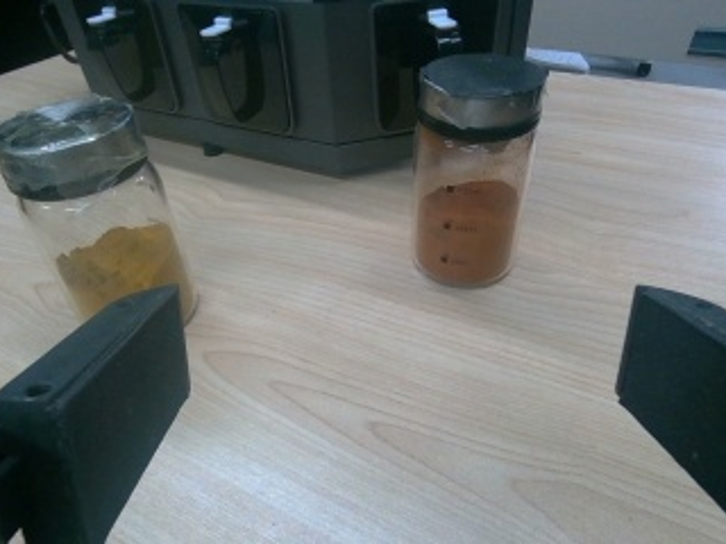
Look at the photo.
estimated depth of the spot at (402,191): 34.7 cm
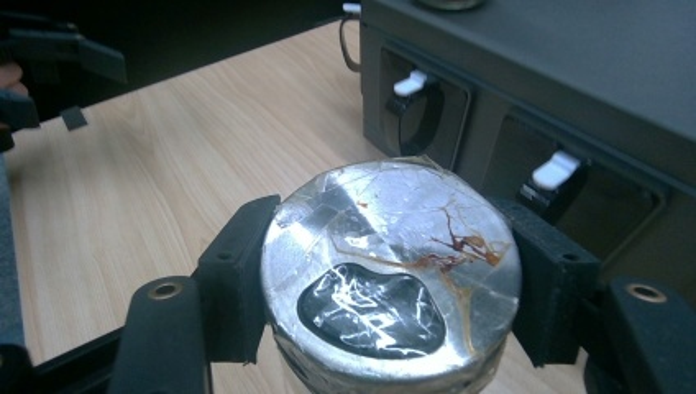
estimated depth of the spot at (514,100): 20.8 cm
